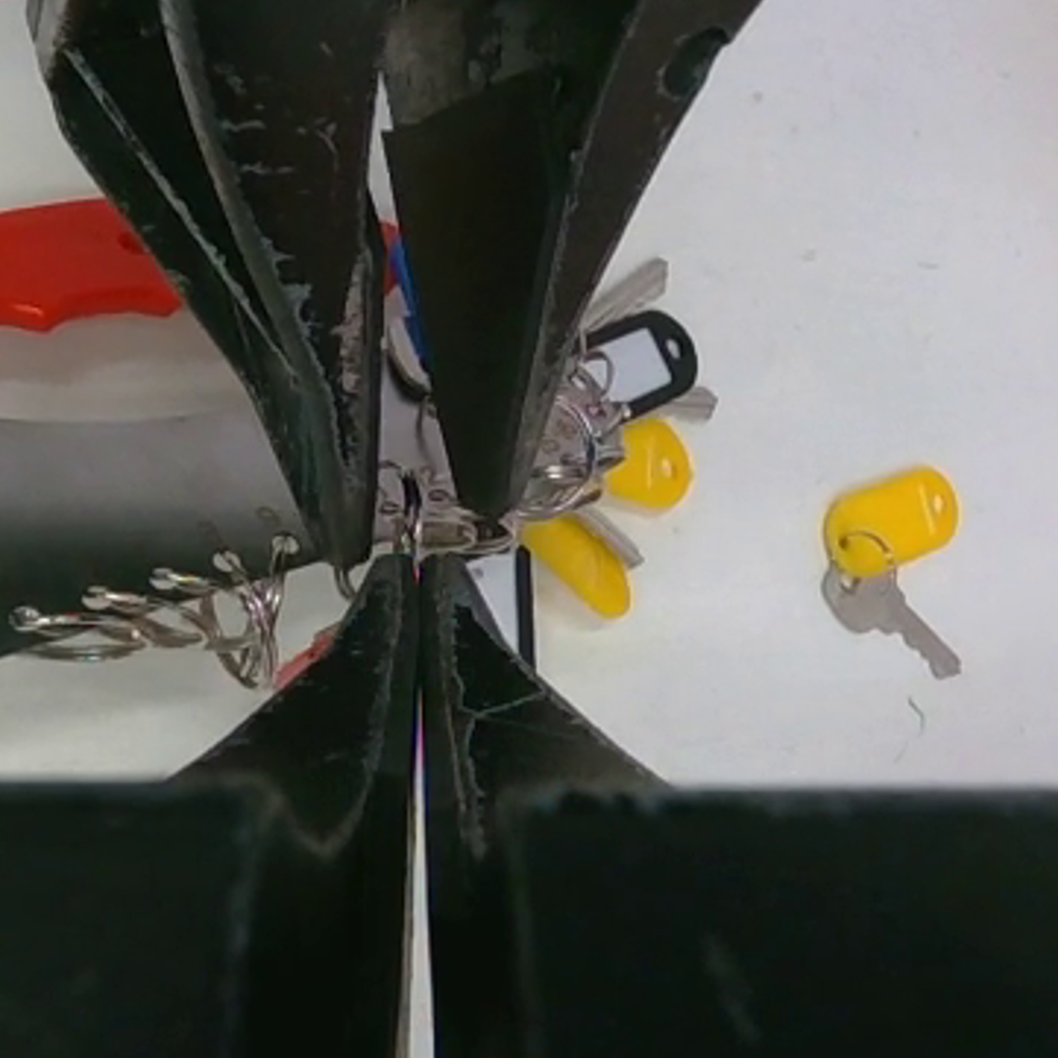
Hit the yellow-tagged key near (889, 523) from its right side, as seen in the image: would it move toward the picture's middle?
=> yes
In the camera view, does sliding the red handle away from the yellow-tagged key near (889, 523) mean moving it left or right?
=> left
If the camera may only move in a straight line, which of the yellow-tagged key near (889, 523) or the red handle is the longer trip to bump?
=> the yellow-tagged key
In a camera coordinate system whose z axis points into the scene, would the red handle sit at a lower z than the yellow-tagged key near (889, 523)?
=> yes
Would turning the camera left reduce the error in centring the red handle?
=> yes
